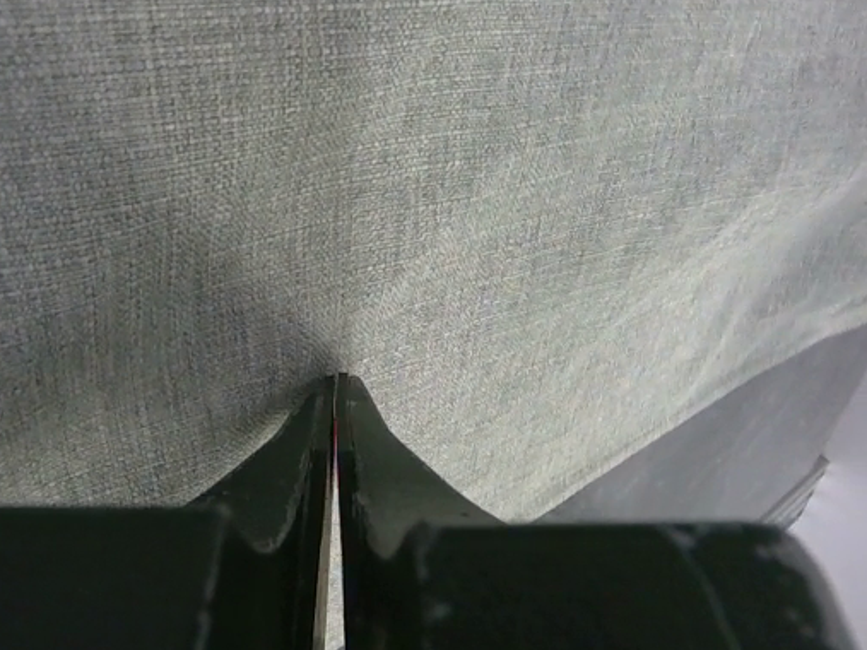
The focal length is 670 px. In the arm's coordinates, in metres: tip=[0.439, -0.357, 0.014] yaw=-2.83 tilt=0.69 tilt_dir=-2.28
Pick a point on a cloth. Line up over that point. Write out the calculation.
Cloth: at (142, 163)
Spot straight below the gripper: (332, 391)
Gap right in the image ≈ -0.034 m
Gap up in the image ≈ 0.059 m
Image right, in the arm's axes = (cos(yaw), sin(yaw)) = (cos(-2.83), sin(-2.83)) = (-0.952, -0.307)
Image up, in the arm's axes = (-sin(yaw), cos(yaw)) = (0.307, -0.952)
Move = gap right * image right + gap up * image up = -0.034 * (-0.952, -0.307) + 0.059 * (0.307, -0.952) = (0.050, -0.046) m
Target = tip + move = (0.439, -0.357) + (0.050, -0.046) = (0.489, -0.403) m
Length of the move = sqrt(0.050^2 + (-0.046)^2) = 0.068 m
Lined up before moving (within 0.02 m)? 0.068 >= 0.02, so no
